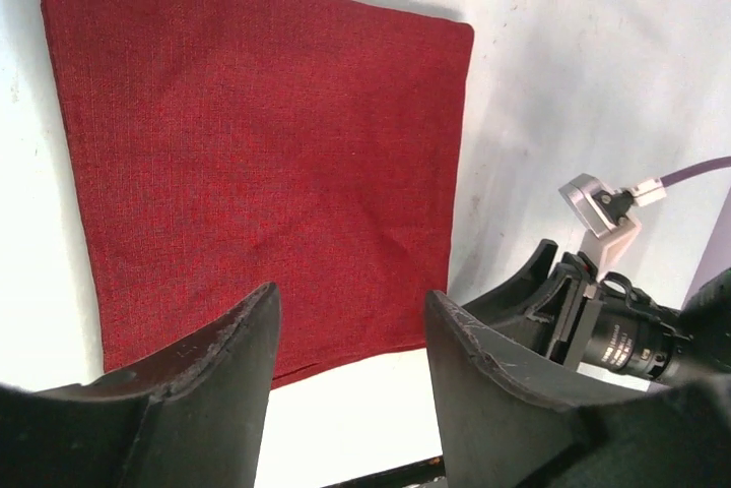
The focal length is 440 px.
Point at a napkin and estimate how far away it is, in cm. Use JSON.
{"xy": [257, 173], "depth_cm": 25.2}
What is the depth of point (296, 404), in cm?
33.1
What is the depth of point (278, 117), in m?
0.246
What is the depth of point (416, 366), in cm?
39.7
